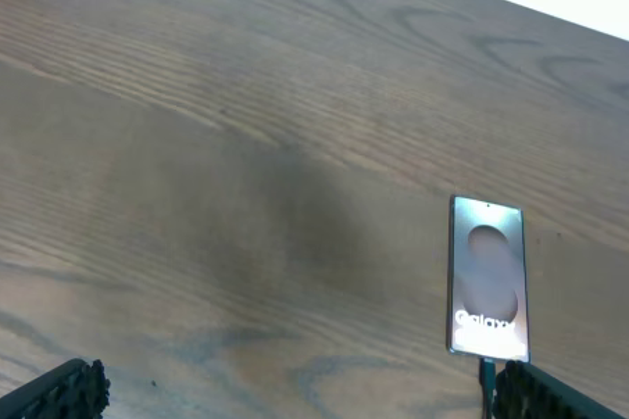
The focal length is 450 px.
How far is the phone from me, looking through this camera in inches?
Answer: 16.4 inches from the camera.
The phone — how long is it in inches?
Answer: My estimate is 6.2 inches.
